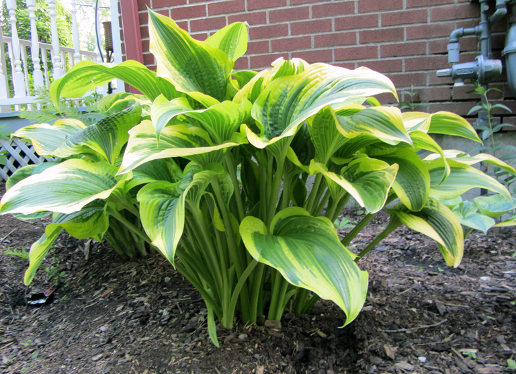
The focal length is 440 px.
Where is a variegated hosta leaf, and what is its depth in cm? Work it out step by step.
Pixel: (310, 97)
Edge pixels: (247, 133), (379, 73)
Apparent size = sqrt((379 - 247)^2 + (133 - 73)^2) = 145 px
True size ≈ 23.4 cm
Distance from the camera = focal length * true size / apparent size = 440 * 23.4 / 145 = 71.0 cm
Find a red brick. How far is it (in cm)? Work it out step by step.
Pixel: (455, 12)
Edge pixels: (431, 14), (480, 10)
Apparent size = sqrt((480 - 431)^2 + (14 - 10)^2) = 49 px
True size ≈ 19.3 cm
Distance from the camera = focal length * true size / apparent size = 440 * 19.3 / 49 = 173.3 cm
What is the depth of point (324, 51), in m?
1.873
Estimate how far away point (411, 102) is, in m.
1.790
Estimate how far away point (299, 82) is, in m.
0.724
